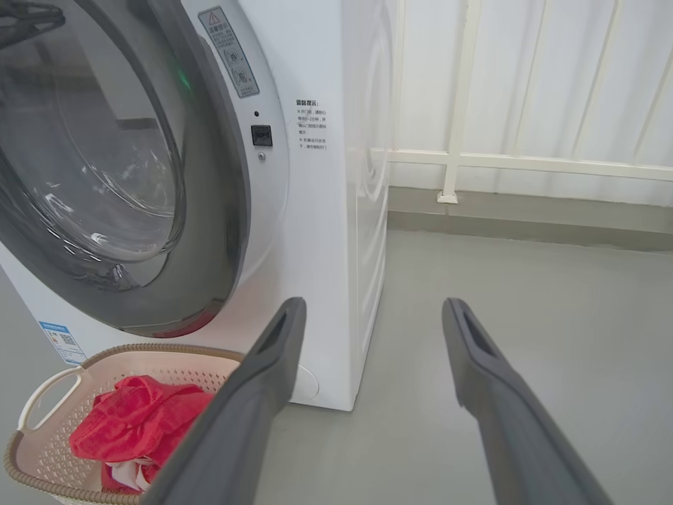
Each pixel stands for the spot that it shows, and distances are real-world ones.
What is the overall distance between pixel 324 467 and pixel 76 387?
1.302ft

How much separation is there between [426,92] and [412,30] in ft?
0.61

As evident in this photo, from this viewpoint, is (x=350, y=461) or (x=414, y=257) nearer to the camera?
(x=350, y=461)

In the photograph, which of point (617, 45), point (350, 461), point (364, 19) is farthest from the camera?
point (617, 45)

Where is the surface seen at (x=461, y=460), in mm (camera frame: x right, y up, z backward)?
(198, -330, -509)

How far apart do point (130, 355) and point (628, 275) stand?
1.25 meters

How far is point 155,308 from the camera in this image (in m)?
0.45

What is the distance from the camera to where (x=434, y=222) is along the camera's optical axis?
3.969ft

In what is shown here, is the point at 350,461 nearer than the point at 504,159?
Yes

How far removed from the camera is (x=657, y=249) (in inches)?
40.44

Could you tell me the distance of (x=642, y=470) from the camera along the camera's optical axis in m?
0.47

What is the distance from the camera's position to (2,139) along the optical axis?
1.532 feet

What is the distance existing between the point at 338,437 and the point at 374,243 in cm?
34.5

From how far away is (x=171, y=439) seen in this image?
0.44 metres

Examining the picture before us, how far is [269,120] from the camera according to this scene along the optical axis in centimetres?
38.6

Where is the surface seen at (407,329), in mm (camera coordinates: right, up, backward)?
(166, -181, -792)

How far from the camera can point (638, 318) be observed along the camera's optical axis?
77.3 centimetres
